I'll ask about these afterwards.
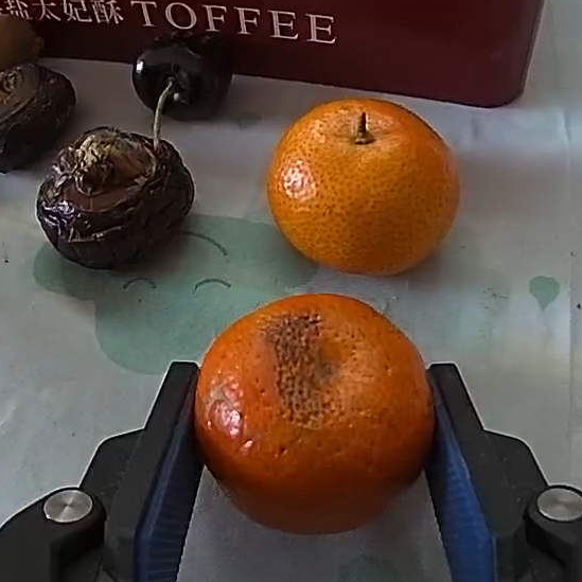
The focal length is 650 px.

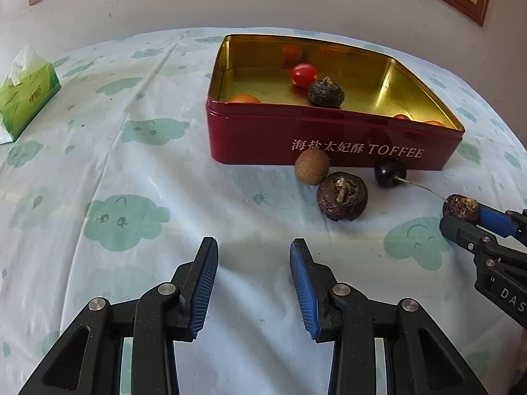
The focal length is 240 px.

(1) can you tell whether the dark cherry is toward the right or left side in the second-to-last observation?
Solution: left
